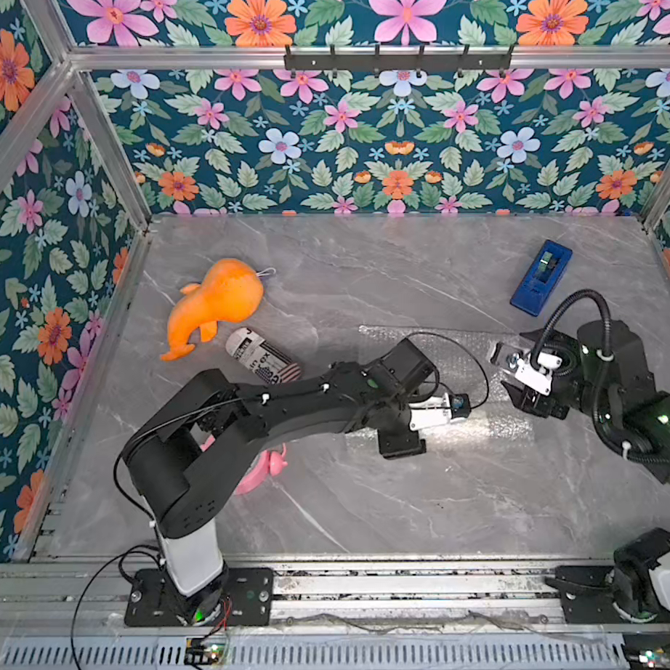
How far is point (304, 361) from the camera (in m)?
0.994
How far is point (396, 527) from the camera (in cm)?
81.7
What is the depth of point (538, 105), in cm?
104.6
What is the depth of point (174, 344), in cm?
99.6
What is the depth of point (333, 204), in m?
1.242
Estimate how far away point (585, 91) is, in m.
1.023
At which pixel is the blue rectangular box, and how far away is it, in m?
(538, 285), 1.041 m
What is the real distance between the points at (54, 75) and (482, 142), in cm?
80.7
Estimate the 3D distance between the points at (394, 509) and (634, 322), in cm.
61.1
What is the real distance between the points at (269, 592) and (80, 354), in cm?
58.0
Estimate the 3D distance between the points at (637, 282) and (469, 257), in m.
0.349
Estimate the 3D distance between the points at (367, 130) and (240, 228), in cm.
37.1
